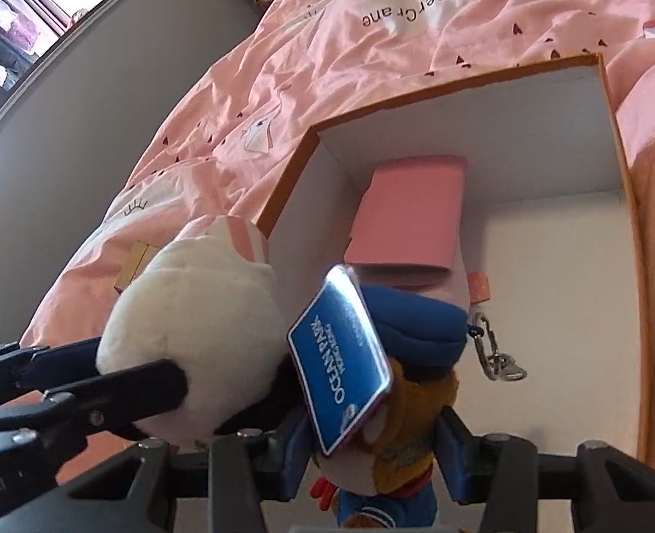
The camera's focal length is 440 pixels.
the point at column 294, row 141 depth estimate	49 cm
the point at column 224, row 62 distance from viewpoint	80 cm
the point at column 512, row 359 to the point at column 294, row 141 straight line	34 cm
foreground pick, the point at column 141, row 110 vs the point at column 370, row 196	the point at column 370, row 196
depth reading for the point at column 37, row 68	128 cm
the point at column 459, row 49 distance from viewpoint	45 cm
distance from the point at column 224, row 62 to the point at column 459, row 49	52 cm
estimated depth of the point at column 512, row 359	25 cm
